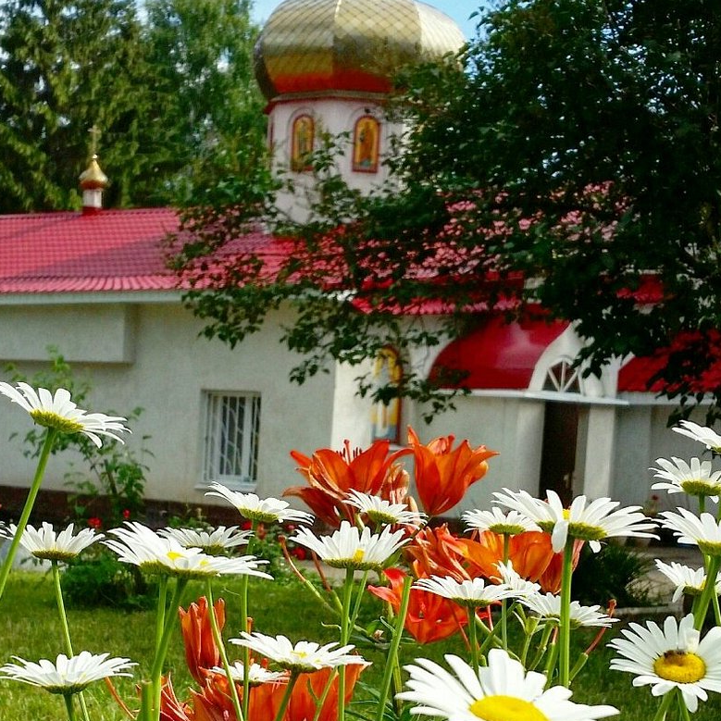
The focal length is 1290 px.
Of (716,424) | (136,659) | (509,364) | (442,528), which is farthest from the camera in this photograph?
(716,424)

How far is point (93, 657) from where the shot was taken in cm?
155

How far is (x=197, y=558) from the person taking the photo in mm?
1377

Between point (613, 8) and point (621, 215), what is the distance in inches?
56.0

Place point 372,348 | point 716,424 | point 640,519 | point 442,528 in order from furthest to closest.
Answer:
1. point 716,424
2. point 372,348
3. point 442,528
4. point 640,519

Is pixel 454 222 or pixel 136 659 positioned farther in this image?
pixel 454 222

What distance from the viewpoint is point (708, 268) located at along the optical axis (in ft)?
28.3

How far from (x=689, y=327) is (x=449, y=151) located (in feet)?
7.74

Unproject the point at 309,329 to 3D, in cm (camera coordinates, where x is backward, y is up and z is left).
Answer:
(-1061, 25, 42)

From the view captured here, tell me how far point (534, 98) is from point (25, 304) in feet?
34.8

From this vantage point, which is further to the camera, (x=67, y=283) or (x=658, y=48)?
(x=67, y=283)

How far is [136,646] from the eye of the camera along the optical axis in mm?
7598

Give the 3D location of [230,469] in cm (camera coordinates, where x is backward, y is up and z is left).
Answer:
(-1662, -141, 168)

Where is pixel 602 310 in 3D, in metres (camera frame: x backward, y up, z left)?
(-9.41, 0.36, -1.74)

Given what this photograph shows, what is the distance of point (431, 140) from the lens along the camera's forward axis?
33.4 feet

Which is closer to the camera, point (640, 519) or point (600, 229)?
point (640, 519)

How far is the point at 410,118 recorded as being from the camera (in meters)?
11.0

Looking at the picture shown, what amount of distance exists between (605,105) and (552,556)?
722cm

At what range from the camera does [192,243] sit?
37.5 feet

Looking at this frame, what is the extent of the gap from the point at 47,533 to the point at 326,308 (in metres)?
9.18

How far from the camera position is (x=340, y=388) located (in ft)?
51.2

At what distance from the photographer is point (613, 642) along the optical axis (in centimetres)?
147

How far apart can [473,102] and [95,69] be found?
2617 centimetres
